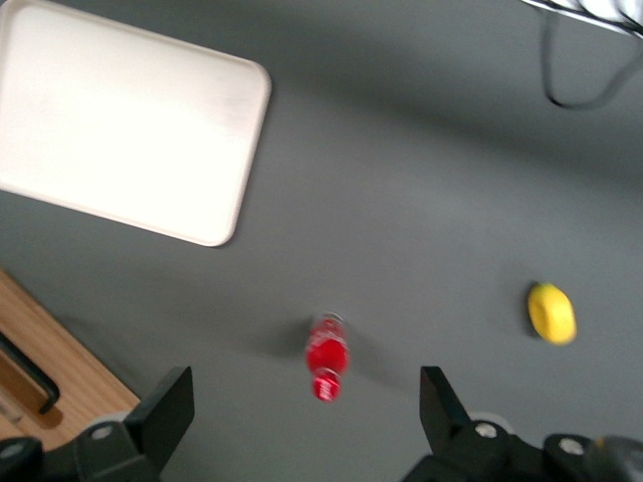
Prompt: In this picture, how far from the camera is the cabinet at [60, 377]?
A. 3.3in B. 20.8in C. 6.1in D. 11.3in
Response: B

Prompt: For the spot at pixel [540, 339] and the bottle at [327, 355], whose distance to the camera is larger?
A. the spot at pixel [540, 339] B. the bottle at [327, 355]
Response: A

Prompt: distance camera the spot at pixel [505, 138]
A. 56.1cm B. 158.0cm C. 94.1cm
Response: A

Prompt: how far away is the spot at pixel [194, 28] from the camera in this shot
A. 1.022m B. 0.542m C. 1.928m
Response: B

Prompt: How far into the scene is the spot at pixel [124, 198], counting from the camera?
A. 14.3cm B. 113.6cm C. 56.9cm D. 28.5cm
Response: C

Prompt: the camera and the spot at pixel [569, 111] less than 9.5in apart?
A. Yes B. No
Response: B

